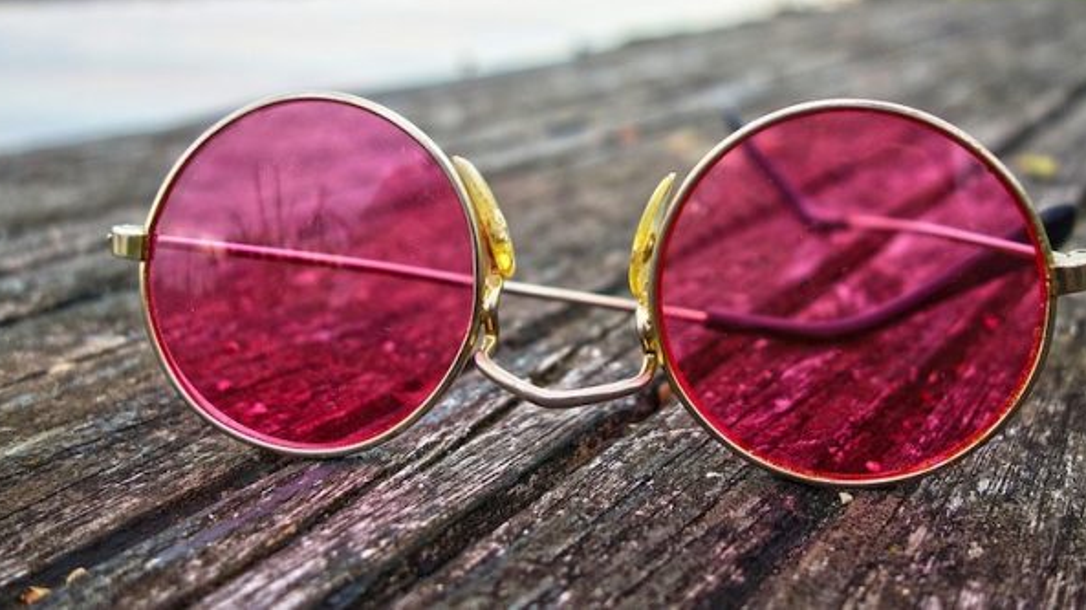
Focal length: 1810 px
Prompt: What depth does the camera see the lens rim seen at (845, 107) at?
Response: 22.5 cm

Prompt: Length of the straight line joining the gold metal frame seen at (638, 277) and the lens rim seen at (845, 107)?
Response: 3.4 cm

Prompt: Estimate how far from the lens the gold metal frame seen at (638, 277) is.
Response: 22.8 cm

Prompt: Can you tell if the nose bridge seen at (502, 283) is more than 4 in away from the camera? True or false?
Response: true

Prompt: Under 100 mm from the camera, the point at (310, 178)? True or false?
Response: false

